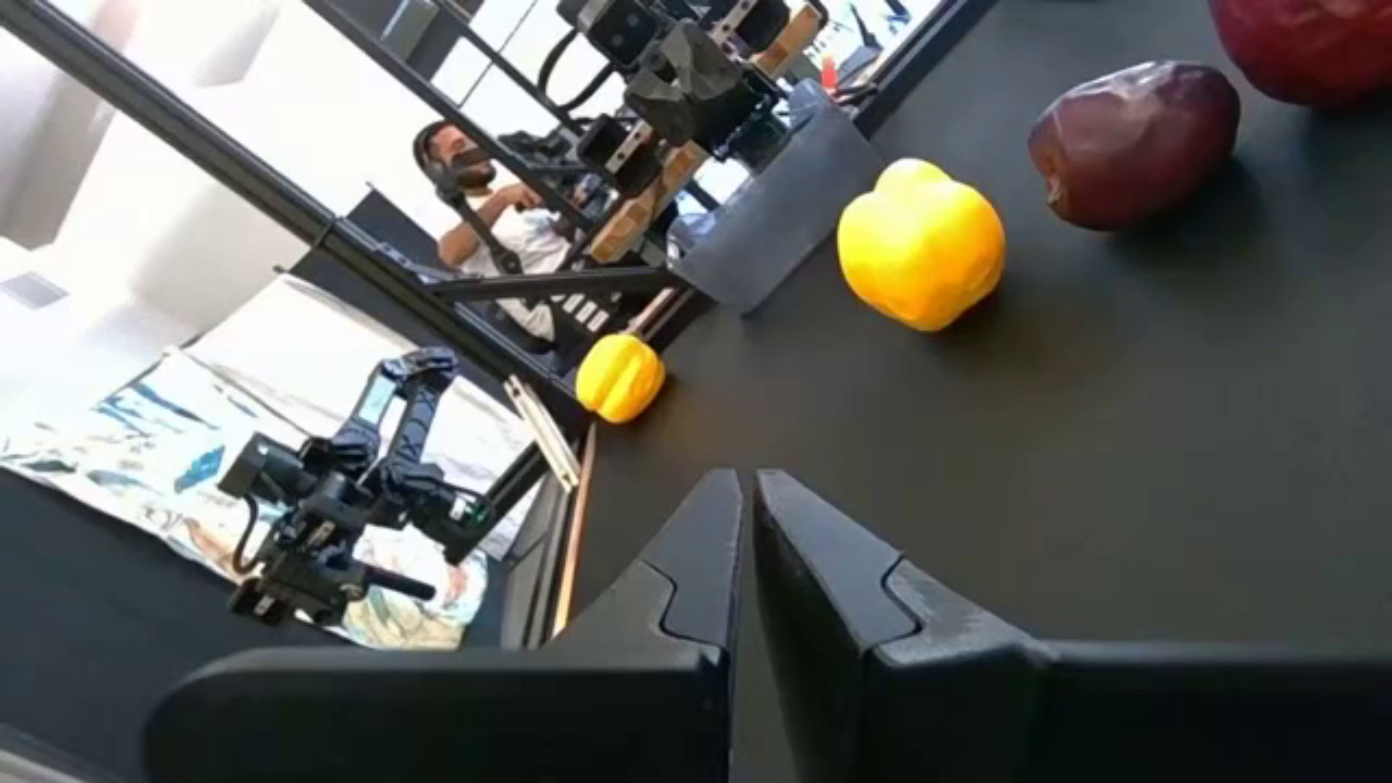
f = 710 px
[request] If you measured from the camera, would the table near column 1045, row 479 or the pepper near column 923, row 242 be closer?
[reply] table
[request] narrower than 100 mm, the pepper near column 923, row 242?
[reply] Yes
